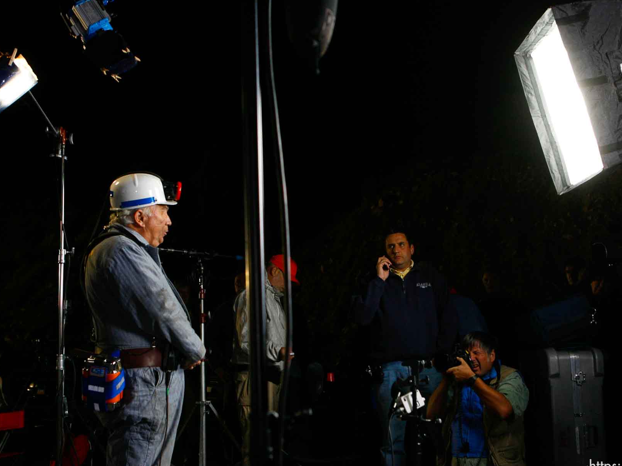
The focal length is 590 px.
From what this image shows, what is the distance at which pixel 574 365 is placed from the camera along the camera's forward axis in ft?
11.8

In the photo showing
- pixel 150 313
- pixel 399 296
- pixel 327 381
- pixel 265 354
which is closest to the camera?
pixel 265 354

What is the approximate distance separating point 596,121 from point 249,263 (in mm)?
1595

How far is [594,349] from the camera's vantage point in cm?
366

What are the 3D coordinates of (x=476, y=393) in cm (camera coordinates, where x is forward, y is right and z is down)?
(339, 96, 93)

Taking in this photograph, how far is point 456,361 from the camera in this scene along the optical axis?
3.33m

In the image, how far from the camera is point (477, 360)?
11.5 feet

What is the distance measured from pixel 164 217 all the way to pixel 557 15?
2.06 metres

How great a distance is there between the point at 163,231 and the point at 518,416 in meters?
2.27

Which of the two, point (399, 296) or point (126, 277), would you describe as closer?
point (126, 277)

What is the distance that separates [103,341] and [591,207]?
356 cm

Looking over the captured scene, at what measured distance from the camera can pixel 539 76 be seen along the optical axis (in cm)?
262

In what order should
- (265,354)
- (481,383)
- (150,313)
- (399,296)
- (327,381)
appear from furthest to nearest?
(327,381) > (399,296) > (481,383) > (150,313) > (265,354)

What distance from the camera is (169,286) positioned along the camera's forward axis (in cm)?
280

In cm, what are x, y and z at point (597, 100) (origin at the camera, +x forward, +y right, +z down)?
(218, 109, -50)

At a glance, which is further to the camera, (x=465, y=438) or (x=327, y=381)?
(x=327, y=381)

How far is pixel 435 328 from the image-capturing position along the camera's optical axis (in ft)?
13.0

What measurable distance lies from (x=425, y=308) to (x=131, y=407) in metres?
2.08

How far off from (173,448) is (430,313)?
1.95 meters

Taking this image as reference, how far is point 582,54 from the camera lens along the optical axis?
221 centimetres

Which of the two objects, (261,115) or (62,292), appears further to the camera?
(62,292)

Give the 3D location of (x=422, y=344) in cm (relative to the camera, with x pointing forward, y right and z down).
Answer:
(383, 73, 73)

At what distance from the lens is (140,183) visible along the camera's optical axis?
3029 millimetres
